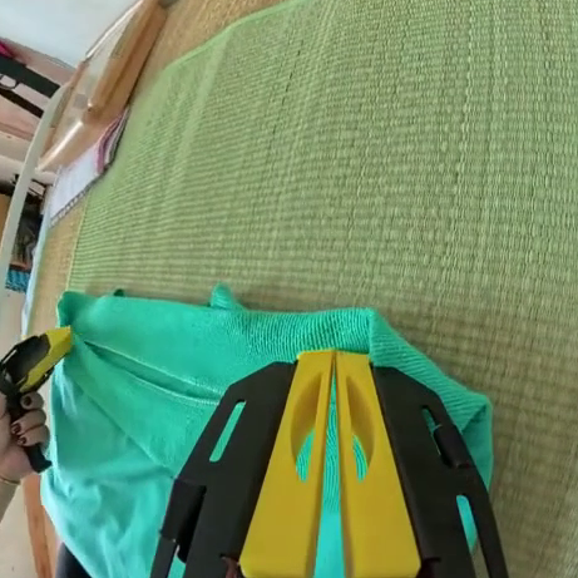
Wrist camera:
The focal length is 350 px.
nearer the camera, the surface at (222, 257) or the surface at (537, 435) - The surface at (537, 435)
camera-to-surface at (19, 302) distance - 213 centimetres
camera range to the surface at (480, 177) - 17 centimetres
distance camera to the surface at (103, 261) - 44 centimetres
the surface at (158, 314) z distance from camera - 29 centimetres
